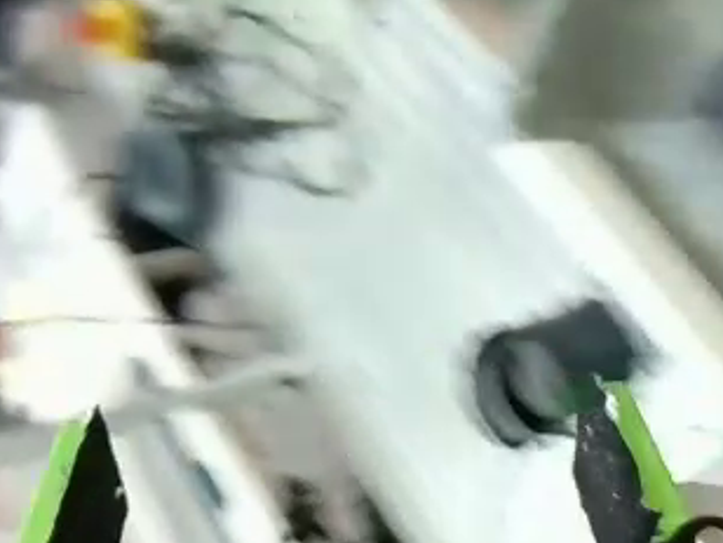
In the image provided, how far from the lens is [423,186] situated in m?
0.61

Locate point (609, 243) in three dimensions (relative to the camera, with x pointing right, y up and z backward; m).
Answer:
(0.077, 0.008, -0.257)

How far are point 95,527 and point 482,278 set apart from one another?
0.47m

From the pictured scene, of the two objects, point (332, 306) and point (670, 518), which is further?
point (332, 306)

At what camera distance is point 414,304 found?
2.090ft

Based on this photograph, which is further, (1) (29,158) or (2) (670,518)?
(1) (29,158)

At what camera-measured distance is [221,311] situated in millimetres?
893

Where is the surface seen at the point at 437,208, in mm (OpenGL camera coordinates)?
(54, 44, -599)

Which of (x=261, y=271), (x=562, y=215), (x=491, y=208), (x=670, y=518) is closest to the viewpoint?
(x=670, y=518)

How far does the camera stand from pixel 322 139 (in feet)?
2.27

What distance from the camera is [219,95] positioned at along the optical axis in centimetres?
80.6

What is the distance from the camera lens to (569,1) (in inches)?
9.78

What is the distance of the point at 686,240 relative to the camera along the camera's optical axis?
11.00 inches

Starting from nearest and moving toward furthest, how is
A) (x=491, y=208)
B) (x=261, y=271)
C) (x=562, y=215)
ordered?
(x=562, y=215) → (x=491, y=208) → (x=261, y=271)

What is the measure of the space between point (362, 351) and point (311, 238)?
109 millimetres

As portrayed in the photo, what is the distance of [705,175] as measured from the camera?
0.983 ft

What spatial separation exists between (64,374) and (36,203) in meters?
0.22

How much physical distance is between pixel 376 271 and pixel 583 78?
15.74 inches

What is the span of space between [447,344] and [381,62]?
0.21 m

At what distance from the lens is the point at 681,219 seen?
11.22 inches

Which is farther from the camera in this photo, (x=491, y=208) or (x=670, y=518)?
(x=491, y=208)

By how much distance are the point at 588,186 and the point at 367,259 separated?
408 millimetres

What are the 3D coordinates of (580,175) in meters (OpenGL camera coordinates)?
(0.073, 0.031, -0.277)
